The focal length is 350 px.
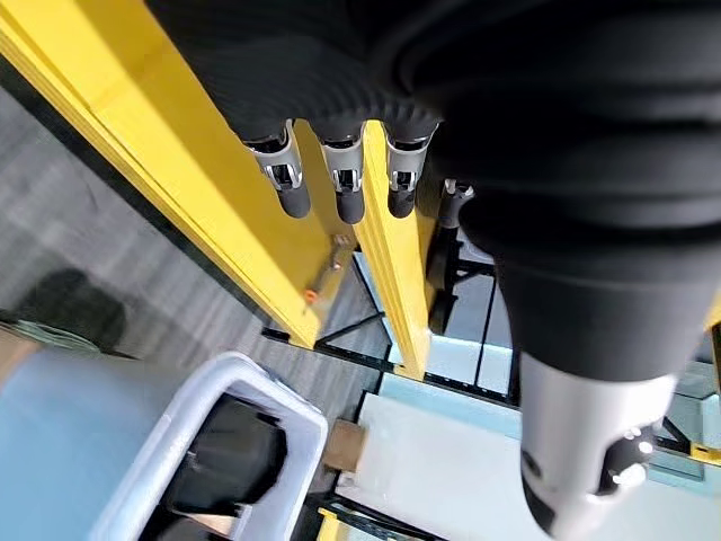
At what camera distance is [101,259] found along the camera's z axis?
0.713m

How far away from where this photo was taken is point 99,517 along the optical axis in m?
0.286

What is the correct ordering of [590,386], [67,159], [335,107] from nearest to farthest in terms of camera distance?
[590,386] → [335,107] → [67,159]

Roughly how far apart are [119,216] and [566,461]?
88.0 centimetres

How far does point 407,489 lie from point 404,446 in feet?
0.691

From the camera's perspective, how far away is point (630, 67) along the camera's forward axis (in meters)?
0.041

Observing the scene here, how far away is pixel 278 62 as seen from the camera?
0.074 m

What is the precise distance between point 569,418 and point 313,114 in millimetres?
91

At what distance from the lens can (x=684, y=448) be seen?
0.817m

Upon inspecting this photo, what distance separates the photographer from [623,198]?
4.7 centimetres

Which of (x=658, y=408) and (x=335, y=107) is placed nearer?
(x=658, y=408)

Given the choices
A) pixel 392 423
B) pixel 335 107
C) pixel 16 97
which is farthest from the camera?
pixel 392 423

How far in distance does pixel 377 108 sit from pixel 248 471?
564 mm

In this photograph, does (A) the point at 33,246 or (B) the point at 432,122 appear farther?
(A) the point at 33,246

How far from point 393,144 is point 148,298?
2.784ft

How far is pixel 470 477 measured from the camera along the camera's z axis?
1.879m

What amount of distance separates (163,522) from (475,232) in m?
0.491

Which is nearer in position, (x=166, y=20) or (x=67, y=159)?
(x=166, y=20)

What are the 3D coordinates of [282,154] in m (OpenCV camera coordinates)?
(-0.033, -0.052, 0.136)

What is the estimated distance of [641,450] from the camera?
0.065 metres

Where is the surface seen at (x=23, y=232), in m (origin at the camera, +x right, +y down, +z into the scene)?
(-0.580, -0.098, 0.593)

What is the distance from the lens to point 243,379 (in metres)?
0.374

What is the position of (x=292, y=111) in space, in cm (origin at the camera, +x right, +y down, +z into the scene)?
(-1.9, -4.6, 9.1)
